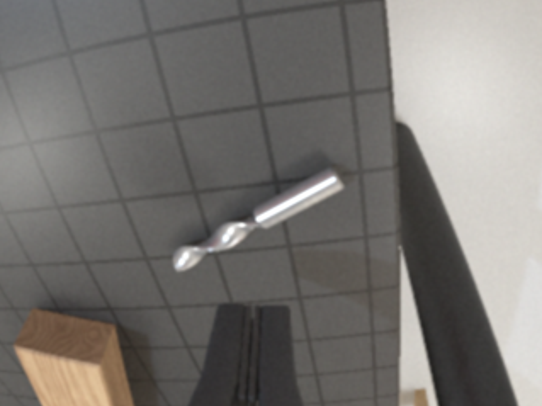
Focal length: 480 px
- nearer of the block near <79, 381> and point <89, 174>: Point <89, 174>
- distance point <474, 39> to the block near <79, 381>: 90.5 centimetres
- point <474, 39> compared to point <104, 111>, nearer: Point <104, 111>
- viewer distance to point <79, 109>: 14.6 centimetres
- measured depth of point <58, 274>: 19.2 centimetres
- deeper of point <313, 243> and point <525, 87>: Point <525, 87>
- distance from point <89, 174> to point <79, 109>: 2.5 centimetres
